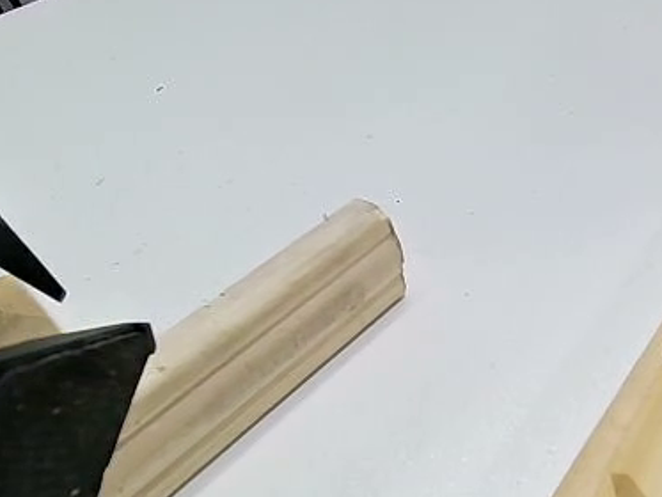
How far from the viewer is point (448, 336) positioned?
0.178m

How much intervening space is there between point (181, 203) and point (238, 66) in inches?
5.78

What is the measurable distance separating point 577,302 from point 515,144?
0.337 ft

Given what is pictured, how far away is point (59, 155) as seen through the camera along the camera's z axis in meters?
0.343

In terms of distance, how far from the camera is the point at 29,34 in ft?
1.745

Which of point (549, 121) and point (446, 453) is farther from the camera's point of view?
point (549, 121)

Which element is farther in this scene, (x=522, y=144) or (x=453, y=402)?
(x=522, y=144)

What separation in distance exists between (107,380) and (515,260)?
0.495 feet

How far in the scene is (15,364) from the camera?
0.236 feet

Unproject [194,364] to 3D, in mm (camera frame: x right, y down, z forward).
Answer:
(-38, 33, 156)

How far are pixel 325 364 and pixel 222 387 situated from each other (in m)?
0.037

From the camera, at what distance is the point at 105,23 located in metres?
0.512

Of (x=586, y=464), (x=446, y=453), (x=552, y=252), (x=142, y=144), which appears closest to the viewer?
(x=586, y=464)

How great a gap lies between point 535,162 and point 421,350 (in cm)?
11.4

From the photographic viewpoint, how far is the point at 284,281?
0.555 feet

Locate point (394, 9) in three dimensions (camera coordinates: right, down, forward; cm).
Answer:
(4.8, -17.2, 40.8)

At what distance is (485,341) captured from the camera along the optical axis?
0.567 feet

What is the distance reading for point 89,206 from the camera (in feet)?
0.960

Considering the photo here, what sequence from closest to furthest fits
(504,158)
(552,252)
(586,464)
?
(586,464)
(552,252)
(504,158)

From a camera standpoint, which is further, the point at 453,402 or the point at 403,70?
the point at 403,70

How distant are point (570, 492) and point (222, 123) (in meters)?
0.278

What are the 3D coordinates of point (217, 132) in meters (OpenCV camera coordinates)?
(-0.061, -0.064, 0.323)

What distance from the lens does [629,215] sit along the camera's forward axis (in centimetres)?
19.9
